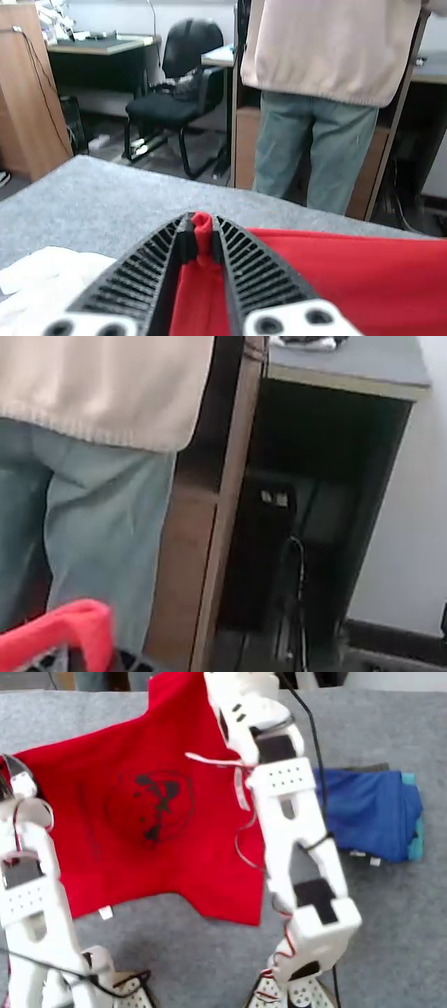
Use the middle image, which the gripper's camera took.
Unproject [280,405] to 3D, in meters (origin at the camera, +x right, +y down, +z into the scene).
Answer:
(0.120, -0.209, 1.566)

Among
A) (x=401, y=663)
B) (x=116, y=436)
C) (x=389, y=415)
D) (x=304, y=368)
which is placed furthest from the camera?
(x=401, y=663)

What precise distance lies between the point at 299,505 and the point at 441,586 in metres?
0.37

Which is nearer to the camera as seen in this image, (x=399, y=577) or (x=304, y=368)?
(x=304, y=368)

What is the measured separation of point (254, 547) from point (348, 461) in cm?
28.3

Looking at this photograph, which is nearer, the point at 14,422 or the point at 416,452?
the point at 14,422

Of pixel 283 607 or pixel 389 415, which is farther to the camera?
pixel 283 607

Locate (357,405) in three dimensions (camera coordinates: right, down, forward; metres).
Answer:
(0.280, -0.206, 1.573)

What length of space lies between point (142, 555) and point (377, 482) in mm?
783

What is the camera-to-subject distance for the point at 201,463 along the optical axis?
3.662 feet

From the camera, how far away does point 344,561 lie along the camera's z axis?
1.73m

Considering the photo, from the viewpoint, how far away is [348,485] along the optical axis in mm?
1671

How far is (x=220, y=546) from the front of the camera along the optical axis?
110.1 cm

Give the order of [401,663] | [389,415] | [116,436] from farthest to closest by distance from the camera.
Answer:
[401,663]
[389,415]
[116,436]

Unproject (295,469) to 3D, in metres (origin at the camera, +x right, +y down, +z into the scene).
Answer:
(0.163, -0.077, 1.651)

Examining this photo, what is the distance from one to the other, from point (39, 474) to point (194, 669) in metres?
0.49

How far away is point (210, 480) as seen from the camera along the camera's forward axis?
3.536ft

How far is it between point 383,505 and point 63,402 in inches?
39.47

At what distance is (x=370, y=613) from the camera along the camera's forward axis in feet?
5.78

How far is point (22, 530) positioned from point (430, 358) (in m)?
0.94

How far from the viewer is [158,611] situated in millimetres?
1162

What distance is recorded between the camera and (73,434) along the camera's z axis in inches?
31.96

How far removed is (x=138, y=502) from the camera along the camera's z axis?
894 millimetres
